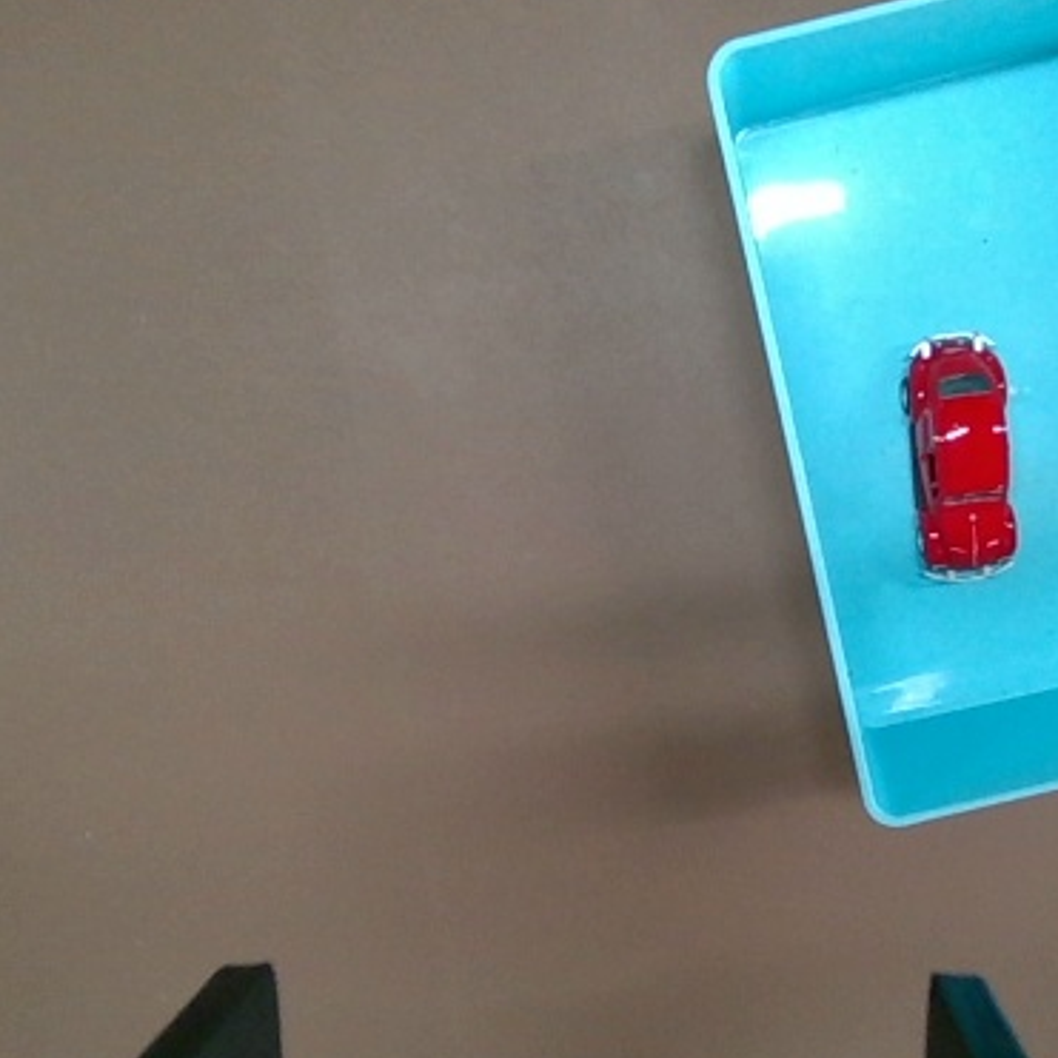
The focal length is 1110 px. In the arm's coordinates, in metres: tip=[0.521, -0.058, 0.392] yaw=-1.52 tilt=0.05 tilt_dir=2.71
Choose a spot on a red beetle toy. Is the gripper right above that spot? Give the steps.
Red beetle toy: pixel (953, 389)
Going straight down, the gripper lands at: (674, 594)
Gap right in the picture ~ 0.130 m
Gap up in the picture ~ 0.099 m
Picture right, in the arm's axes = (cos(yaw), sin(yaw)) = (cos(-1.52), sin(-1.52)) = (0.051, -0.999)
Picture up, in the arm's axes = (-sin(yaw), cos(yaw)) = (0.999, 0.051)
Move = gap right * picture right + gap up * picture up = 0.130 * (0.051, -0.999) + 0.099 * (0.999, 0.051) = (0.106, -0.125) m
Target = tip + move = (0.521, -0.058) + (0.106, -0.125) = (0.627, -0.183) m
Length of the move = sqrt(0.106**2 + (-0.125)**2) = 0.164 m
Lined up (within 0.02 m)? 0.164 >= 0.02, so no
